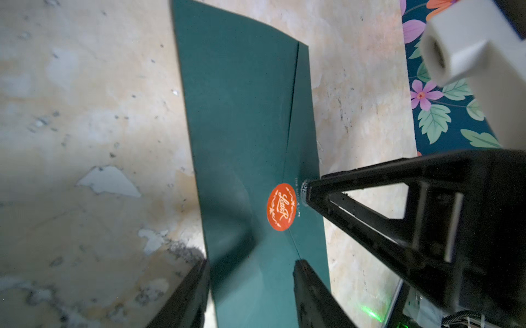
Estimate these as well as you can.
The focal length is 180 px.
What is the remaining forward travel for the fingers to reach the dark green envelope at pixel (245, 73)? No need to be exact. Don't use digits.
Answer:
six centimetres
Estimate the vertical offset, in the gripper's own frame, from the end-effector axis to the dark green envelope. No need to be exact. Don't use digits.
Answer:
eight centimetres up
